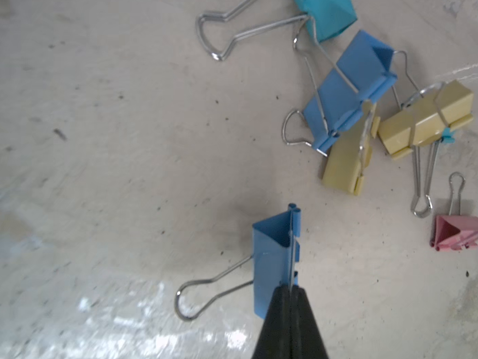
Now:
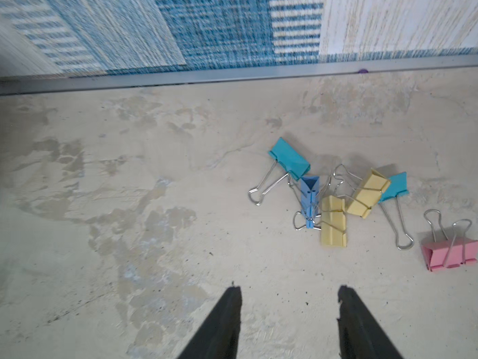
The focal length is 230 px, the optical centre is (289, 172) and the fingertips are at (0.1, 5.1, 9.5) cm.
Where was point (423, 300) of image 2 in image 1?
[414, 280]
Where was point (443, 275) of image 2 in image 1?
[440, 254]
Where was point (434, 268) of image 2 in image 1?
[442, 247]
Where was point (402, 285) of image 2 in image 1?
[400, 261]
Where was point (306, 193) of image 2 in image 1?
[371, 76]
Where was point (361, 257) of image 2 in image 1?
[367, 216]
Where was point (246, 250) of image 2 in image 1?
[167, 153]
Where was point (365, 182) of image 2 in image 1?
[444, 104]
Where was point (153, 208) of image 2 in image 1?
out of view
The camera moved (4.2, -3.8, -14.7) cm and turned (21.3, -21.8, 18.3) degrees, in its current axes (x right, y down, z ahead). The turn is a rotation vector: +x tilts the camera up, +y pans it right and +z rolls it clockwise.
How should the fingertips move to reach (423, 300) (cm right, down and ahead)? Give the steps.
In image 1: (414, 280)
Lens distortion: small
With the camera's turn undone = (414, 280) rotated by (-21.3, 21.8, -18.3) degrees = (741, 400)
Disparity in x = 741 − 423 = 318 px
Pixels from centre = 741 − 289 = 452 px
Depth = (focal length × move right − pixels from centre × move ahead) / disparity = (230 × 4.2 − 452 × (-14.7)) / 318 = (966 − (-6644.4)) / 318 = 7610.4 / 318 = 23.9 cm
Right of the camera ≈ 14.0 cm
Down from the camera ≈ 12.4 cm
From the fingertips = (right, down, depth) − fingertips = (14.0, 12.4, 23.9) − (0.1, 5.1, 9.5) = (13.9, 7.3, 14.4) cm
Between the fingers? no
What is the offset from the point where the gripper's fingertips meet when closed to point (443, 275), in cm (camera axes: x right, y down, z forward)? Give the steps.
In image 1: (440, 254)
Lens distortion: small
With the camera's turn undone = (440, 254) rotated by (-21.3, 21.8, -18.3) degrees = (763, 332)
Disparity in x = 763 − 443 = 320 px
Pixels from centre = 763 − 289 = 474 px
Depth = (focal length × move right − pixels from centre × move ahead) / disparity = (230 × 4.2 − 474 × (-14.7)) / 320 = (966 − (-6967.8)) / 320 = 7933.8 / 320 = 24.8 cm
Right of the camera ≈ 16.7 cm
Down from the camera ≈ 10.4 cm
From the fingertips = (right, down, depth) − fingertips = (16.7, 10.4, 24.8) − (0.1, 5.1, 9.5) = (16.6, 5.3, 15.3) cm
Between the fingers? no
